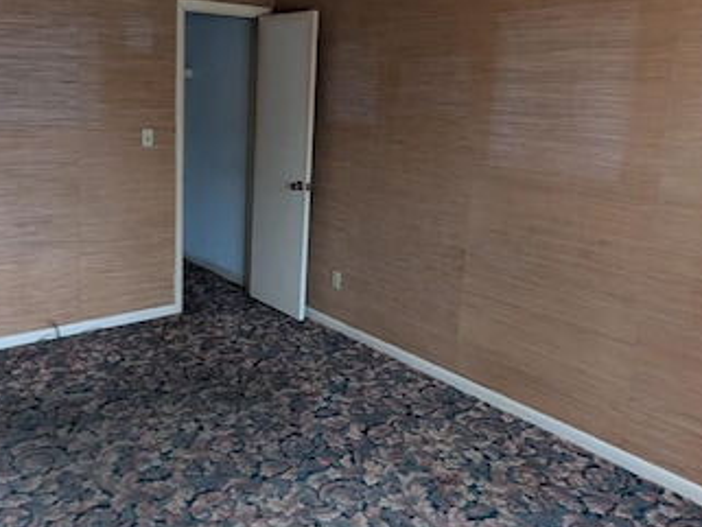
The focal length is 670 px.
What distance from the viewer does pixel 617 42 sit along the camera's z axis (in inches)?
114

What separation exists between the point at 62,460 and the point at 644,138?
9.10 feet

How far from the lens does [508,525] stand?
8.84ft

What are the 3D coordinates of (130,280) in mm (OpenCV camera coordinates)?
(-1481, 111, 4386)

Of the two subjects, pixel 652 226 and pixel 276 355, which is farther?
pixel 276 355

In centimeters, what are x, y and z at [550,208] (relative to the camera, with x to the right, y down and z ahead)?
(91, -27, 325)

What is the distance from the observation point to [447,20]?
140 inches

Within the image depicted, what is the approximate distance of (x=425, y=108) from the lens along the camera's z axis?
3744 millimetres

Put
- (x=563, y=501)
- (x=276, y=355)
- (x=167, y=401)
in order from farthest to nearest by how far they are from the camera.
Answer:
(x=276, y=355) → (x=167, y=401) → (x=563, y=501)

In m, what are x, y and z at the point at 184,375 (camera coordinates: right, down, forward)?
(-0.94, 0.61, 3.74)

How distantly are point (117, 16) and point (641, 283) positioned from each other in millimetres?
3211

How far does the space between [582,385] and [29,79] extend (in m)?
3.32

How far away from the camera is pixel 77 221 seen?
4.05 meters

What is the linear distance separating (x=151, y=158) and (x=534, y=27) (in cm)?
247

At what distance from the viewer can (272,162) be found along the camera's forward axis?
15.3ft

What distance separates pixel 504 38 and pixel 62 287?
2.94m

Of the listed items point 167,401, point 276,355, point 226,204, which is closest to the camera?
point 167,401

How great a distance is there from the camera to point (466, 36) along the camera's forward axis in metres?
3.47

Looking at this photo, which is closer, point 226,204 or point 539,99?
point 539,99

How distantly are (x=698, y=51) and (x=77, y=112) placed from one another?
3209 mm

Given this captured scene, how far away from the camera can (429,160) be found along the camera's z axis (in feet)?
12.3

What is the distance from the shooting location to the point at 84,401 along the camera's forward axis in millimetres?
3350
